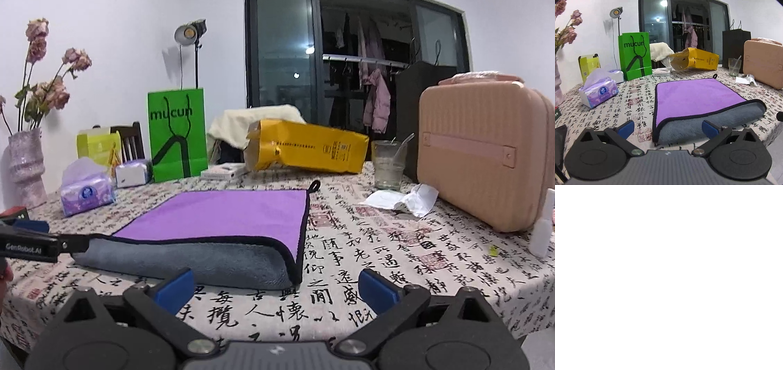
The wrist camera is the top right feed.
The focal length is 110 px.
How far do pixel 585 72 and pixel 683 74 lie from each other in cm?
54.9

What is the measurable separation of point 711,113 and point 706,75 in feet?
1.33

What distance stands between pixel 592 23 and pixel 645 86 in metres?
1.26

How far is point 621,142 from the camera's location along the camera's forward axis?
0.07 metres

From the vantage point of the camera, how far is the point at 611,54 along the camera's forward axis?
1515 mm

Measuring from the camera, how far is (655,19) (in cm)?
180.5

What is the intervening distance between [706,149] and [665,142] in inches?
4.77

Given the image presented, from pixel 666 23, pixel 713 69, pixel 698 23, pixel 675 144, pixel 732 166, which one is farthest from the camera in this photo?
pixel 698 23

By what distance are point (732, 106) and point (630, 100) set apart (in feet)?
0.97

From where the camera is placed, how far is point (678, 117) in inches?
7.74

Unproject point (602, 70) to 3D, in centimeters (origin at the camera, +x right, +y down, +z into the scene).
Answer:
(-23.2, -8.4, 31.6)

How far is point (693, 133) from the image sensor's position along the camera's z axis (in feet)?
0.57

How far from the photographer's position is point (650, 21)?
179.6cm

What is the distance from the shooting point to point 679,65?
58.9 cm

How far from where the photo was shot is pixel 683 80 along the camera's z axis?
19.09 inches

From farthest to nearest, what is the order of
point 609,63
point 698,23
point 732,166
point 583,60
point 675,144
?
point 698,23, point 609,63, point 583,60, point 675,144, point 732,166

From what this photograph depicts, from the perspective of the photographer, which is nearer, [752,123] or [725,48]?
[752,123]

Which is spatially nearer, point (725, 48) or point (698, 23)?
point (725, 48)

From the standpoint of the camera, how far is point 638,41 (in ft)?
1.74

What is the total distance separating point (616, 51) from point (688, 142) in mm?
1852

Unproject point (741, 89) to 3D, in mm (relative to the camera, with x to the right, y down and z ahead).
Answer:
(298, -19, 363)

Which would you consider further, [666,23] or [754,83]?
[666,23]

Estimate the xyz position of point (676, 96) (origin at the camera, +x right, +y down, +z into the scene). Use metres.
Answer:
(0.026, 0.005, 0.335)
